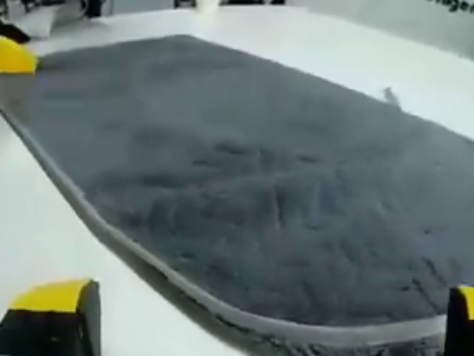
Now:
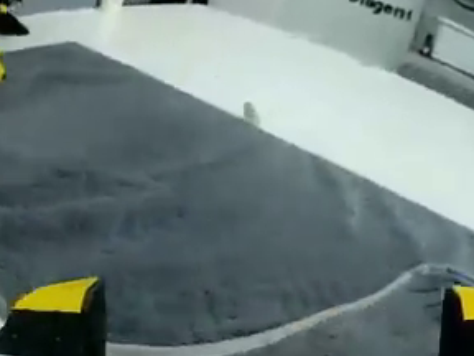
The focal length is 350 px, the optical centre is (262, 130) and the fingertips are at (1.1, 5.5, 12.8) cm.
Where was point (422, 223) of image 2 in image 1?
out of view
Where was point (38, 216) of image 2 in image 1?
[221, 194]
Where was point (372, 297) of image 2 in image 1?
out of view
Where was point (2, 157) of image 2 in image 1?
[148, 136]
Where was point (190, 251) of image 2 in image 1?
[391, 222]
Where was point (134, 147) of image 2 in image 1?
[298, 126]
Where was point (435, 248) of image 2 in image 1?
out of view
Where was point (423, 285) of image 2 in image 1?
out of view
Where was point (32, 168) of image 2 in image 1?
[187, 147]
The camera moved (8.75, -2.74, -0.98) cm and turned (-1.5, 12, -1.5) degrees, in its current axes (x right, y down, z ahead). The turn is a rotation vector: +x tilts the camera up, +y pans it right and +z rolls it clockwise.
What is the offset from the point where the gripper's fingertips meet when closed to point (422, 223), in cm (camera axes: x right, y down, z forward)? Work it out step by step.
Match in image 1: out of view, so can't triangulate
Depth by eye ≈ 31.5 cm
Right of the camera ≈ 16.0 cm
Down from the camera ≈ 9.2 cm
From the fingertips = (right, down, depth) - fingertips = (16.0, 9.2, 31.5) - (1.1, 5.5, 12.8) = (14.9, 3.7, 18.7) cm
Between the fingers? no
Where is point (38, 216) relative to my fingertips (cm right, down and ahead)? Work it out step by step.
Match in image 1: (221, 194)
Lens distortion: too large to triangulate
Depth by eye ≈ 20.3 cm
Right of the camera ≈ -15.6 cm
Down from the camera ≈ 6.0 cm
From the fingertips = (right, down, depth) - fingertips = (-15.6, 6.0, 20.3) - (1.1, 5.5, 12.8) = (-16.7, 0.5, 7.5) cm
Between the fingers? no
